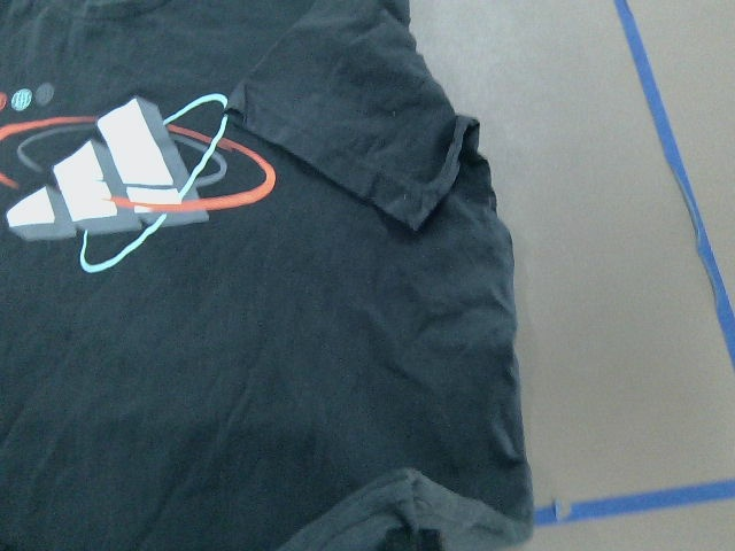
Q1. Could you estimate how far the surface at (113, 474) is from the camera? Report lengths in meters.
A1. 0.349m.

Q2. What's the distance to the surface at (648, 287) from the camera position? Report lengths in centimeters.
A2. 34.3cm.

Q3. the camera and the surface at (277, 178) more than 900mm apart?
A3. No.

